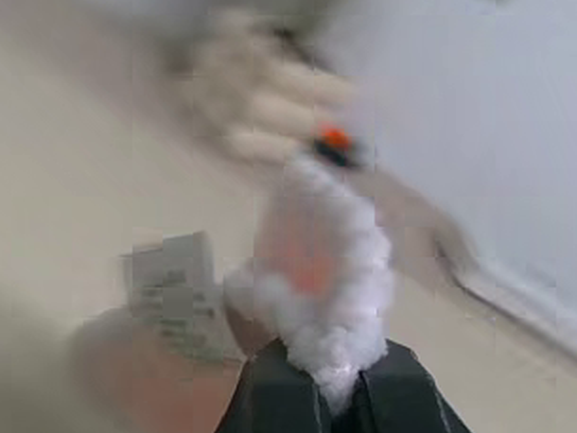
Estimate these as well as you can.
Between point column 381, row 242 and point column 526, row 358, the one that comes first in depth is point column 381, row 242.
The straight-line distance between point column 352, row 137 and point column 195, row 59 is 20.3cm.
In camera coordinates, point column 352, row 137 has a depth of 68.8cm.
